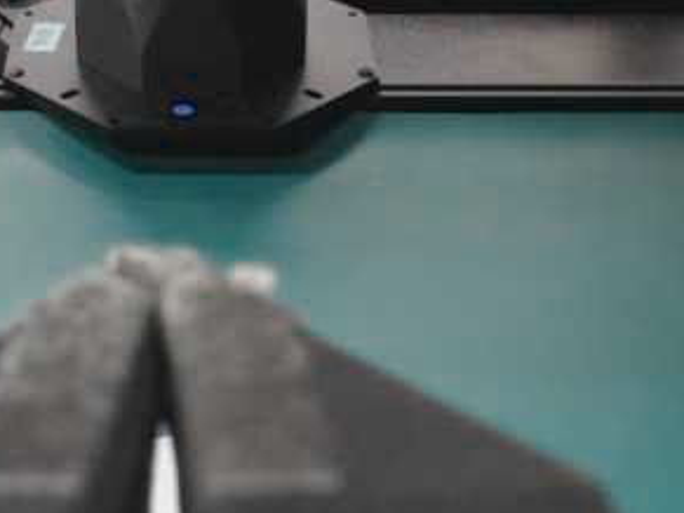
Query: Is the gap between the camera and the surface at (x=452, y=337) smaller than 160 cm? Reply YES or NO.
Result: YES
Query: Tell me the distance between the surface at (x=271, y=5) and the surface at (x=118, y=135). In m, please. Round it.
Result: about 0.10 m
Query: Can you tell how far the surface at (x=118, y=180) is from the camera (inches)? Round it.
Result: about 29 in
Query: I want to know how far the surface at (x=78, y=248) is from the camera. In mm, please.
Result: about 686 mm
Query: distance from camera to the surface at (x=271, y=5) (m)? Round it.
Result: about 0.74 m
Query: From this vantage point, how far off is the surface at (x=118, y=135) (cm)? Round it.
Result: about 73 cm
